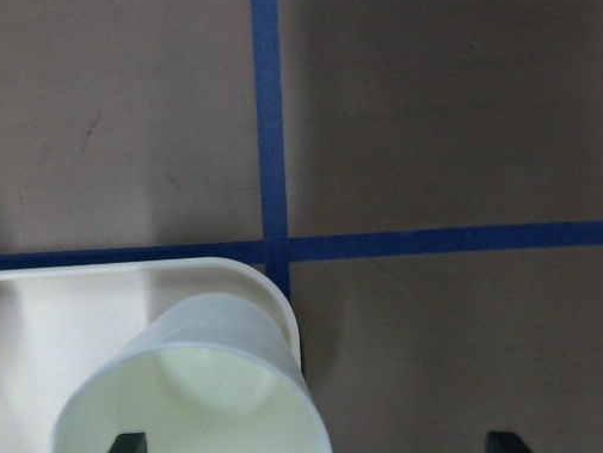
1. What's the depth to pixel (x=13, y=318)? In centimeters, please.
22.0
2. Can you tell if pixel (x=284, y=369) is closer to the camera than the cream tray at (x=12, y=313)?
yep
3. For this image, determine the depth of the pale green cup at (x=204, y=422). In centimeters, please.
22.9
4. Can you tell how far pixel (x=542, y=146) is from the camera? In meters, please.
0.223
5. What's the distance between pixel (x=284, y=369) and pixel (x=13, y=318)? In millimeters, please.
129
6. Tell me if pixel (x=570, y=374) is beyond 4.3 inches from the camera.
yep
